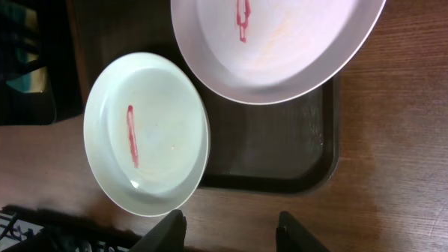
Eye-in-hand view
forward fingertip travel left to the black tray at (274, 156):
14.7 cm
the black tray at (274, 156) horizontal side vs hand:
right
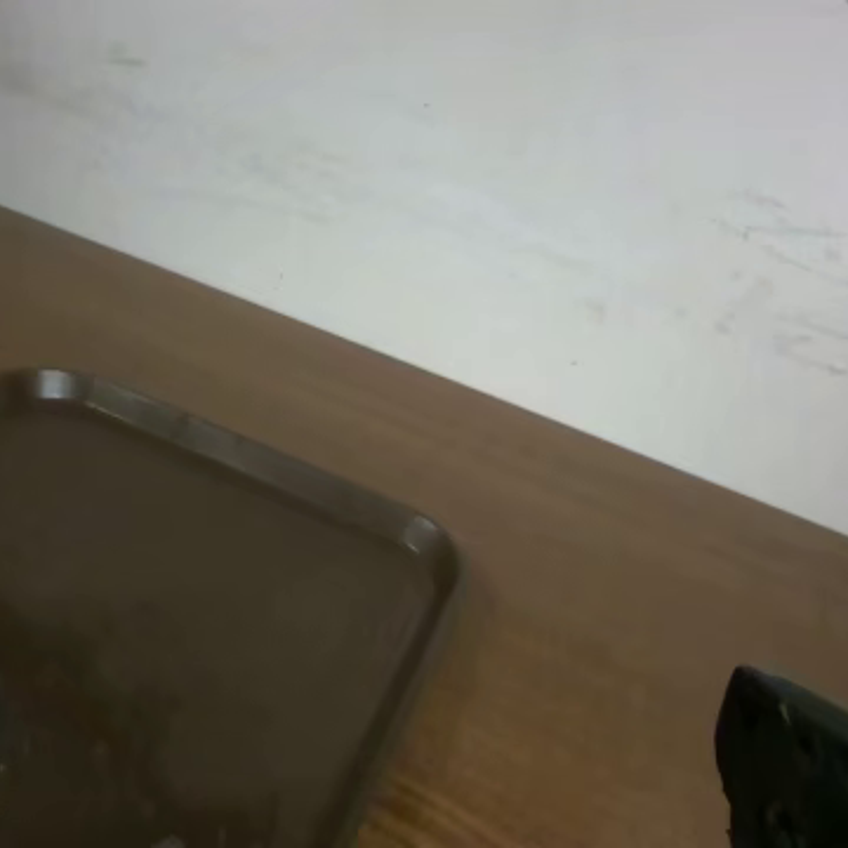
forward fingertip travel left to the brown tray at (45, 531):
24.8 cm
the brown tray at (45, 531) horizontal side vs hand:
left
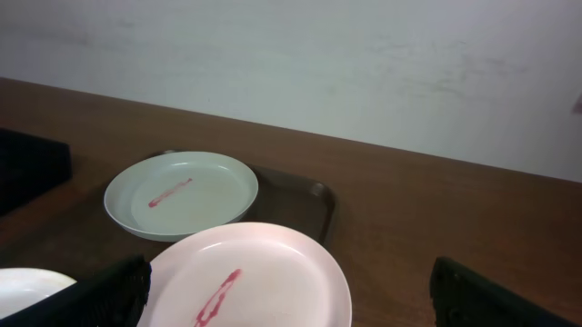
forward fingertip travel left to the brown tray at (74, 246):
17.4 cm
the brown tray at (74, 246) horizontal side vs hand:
left
